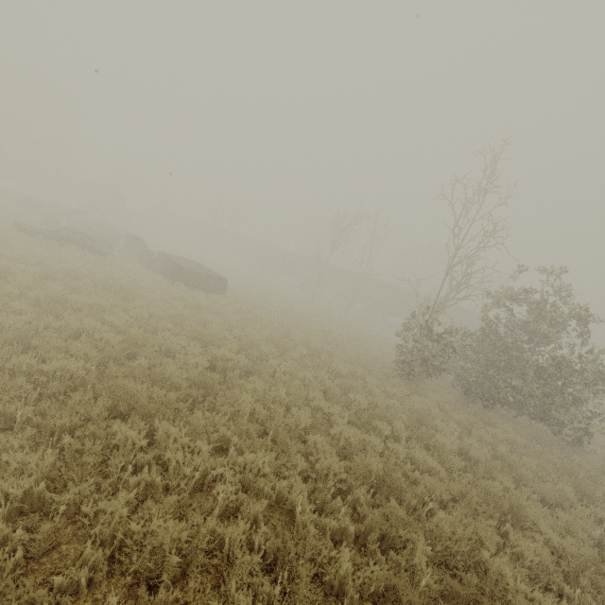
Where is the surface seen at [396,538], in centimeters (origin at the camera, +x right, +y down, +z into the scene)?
(149, 374, 479)

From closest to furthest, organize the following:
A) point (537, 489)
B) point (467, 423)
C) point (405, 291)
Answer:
point (537, 489) → point (467, 423) → point (405, 291)

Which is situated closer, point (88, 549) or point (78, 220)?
point (88, 549)

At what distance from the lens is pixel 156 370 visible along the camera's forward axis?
6.53 m

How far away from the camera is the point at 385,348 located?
20.4 metres

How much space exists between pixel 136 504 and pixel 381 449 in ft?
16.9

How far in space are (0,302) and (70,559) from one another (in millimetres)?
7226

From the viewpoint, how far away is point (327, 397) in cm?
950

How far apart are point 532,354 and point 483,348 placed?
2087 millimetres

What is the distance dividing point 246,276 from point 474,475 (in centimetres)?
3148

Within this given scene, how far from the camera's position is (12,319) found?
6750 mm

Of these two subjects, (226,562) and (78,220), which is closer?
(226,562)

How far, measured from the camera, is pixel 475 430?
10.1 meters

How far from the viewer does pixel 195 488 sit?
15.5 ft

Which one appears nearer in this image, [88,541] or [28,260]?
[88,541]

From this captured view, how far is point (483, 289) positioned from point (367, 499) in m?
12.3

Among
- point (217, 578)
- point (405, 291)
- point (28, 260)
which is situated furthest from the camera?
point (405, 291)

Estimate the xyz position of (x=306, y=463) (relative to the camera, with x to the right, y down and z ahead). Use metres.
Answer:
(0.08, 2.95, 5.54)

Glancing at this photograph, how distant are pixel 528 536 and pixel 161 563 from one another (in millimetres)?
6969

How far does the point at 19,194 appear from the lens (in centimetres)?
2986

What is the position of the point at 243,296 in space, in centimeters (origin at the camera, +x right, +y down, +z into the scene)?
(-433, -45, 2216)

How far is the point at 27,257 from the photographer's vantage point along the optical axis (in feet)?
41.4
